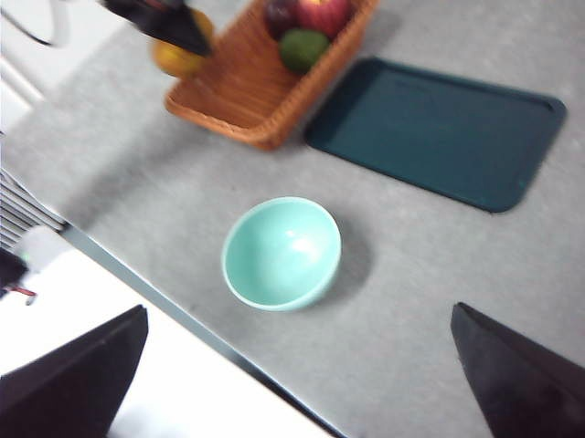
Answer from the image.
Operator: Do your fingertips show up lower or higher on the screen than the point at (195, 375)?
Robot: higher
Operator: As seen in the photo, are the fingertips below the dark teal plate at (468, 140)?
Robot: yes
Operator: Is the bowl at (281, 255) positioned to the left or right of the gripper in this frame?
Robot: left
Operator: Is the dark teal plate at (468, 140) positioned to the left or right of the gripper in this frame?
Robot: right
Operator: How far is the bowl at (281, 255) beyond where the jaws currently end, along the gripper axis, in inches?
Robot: 12.0 in
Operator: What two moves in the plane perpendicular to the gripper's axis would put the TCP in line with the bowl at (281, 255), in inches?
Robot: left 0.8 in, down 5.1 in
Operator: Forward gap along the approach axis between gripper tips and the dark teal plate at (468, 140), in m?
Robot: 0.360 m
